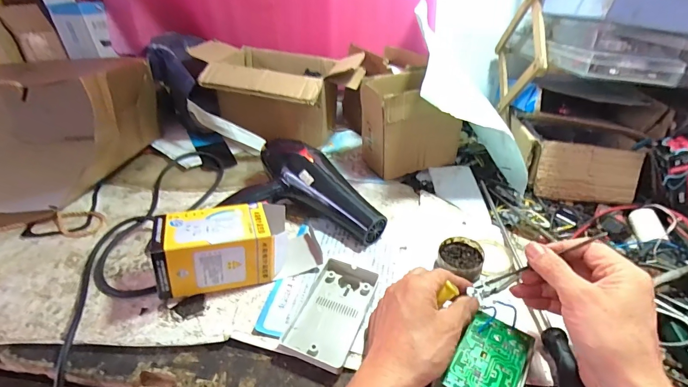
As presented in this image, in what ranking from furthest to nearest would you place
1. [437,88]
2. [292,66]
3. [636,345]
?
[292,66] > [437,88] > [636,345]

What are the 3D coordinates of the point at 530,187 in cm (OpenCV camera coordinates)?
(29.2, -0.9, 57.0)

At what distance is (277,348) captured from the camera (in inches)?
13.70

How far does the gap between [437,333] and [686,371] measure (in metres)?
0.259

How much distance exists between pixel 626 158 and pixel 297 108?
1.704 feet

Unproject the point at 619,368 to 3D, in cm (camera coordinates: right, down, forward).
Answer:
(19.6, 12.4, 25.9)

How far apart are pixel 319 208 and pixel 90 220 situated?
0.322 m

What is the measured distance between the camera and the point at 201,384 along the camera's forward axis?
0.323 m

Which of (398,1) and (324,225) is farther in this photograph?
(398,1)

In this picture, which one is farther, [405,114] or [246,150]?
[246,150]

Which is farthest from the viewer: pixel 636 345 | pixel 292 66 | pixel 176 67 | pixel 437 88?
pixel 292 66

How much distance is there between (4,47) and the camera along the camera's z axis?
0.764 meters

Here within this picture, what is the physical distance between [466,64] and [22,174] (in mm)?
1026

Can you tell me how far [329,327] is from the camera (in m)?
0.367

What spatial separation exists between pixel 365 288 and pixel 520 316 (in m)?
0.171

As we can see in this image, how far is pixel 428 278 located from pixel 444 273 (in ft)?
0.090

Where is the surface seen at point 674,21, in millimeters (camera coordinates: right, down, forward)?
(387, -202, 427)

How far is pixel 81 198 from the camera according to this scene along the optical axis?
21.37 inches

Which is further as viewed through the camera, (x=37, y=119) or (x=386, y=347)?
(x=37, y=119)

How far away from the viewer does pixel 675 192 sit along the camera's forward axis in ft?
1.638

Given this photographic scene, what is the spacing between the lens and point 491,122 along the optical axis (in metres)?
0.511

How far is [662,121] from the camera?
1.921ft

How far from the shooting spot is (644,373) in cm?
25.3
